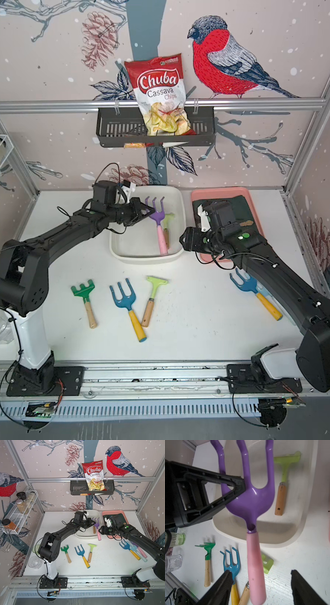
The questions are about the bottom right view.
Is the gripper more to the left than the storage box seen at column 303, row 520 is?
Yes
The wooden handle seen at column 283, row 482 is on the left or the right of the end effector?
Right, no doubt.
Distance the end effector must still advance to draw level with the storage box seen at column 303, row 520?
I'd say 0.098 metres.
